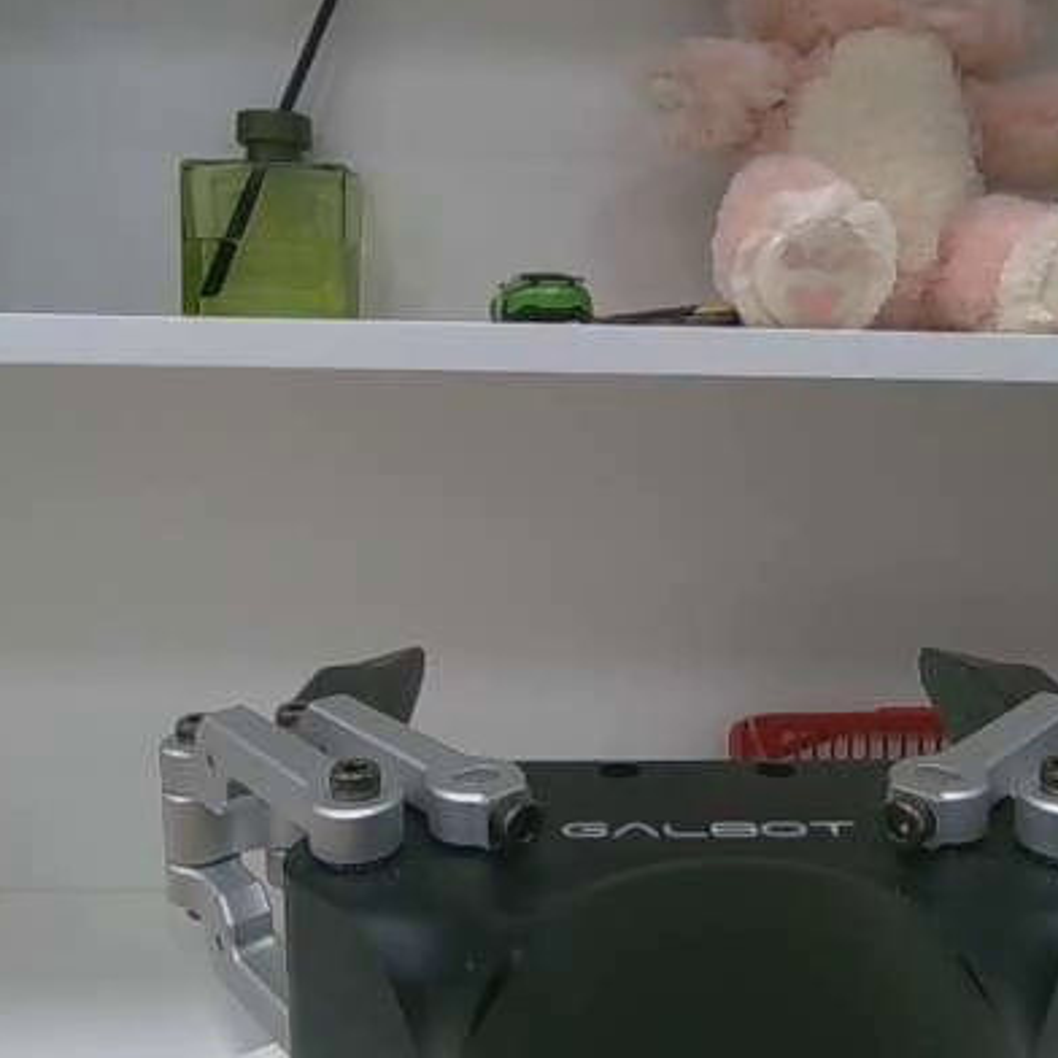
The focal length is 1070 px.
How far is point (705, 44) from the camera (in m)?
0.520
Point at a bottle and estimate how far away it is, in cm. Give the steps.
Location: (295, 263)
Opposite edges: (182, 213), (363, 213)
Size in pixels = 363 - 182 = 181 px
Actual size ≈ 9.6 cm
Depth = focal length · actual size / size in pixels = 1070 · 9.6 / 181 = 56.8 cm
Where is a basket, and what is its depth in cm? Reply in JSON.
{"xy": [894, 732], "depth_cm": 64.4}
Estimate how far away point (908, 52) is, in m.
0.519
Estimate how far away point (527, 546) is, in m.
0.636
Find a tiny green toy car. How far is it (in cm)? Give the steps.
Location: (541, 295)
Opposite edges: (495, 298), (589, 298)
Size in pixels = 589 - 495 = 94 px
Actual size ≈ 4.1 cm
Depth = focal length · actual size / size in pixels = 1070 · 4.1 / 94 = 46.7 cm
